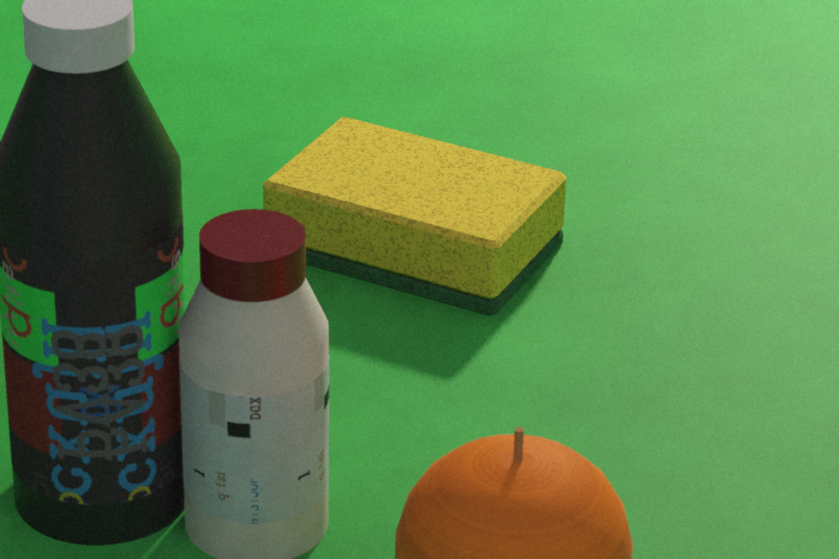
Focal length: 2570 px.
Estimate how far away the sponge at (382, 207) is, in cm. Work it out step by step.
Actual span ~ 10.4 cm
Edge pixels: (269, 178), (554, 251)
Span in pixels = sqrt((554 - 269)**2 + (251 - 178)**2) = 294 px
Depth = focal length * actual span / span in pixels = 2570 * 10.4 / 294 = 90.9 cm
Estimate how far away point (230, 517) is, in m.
0.746
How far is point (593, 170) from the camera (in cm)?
96.7
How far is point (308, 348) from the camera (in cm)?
72.4
